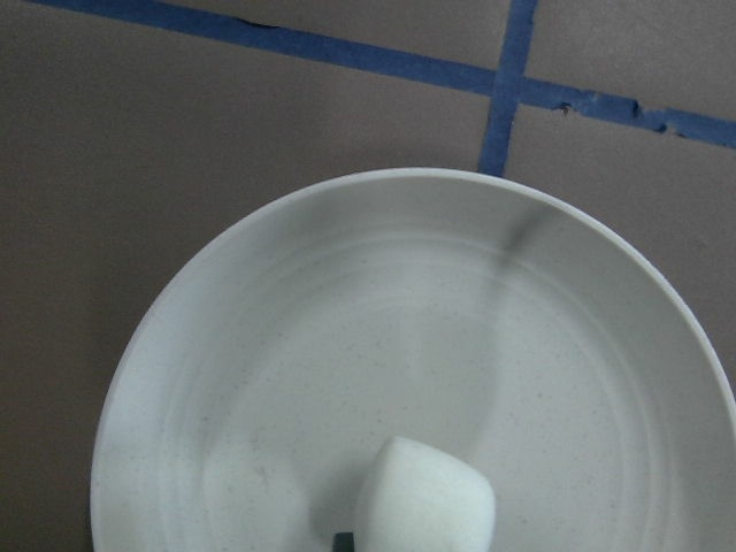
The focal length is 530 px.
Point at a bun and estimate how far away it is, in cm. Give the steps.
Pixel: (427, 501)
Edge pixels: (359, 494), (493, 494)
Size in the image = 493 − 359 = 134 px
True size ≈ 3.8 cm
Distance = focal length × true size / size in the image = 530 × 3.8 / 134 = 15.0 cm
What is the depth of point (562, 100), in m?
0.20
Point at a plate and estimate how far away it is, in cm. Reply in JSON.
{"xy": [286, 380], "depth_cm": 18.8}
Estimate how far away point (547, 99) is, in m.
0.20
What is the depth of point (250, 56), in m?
0.20
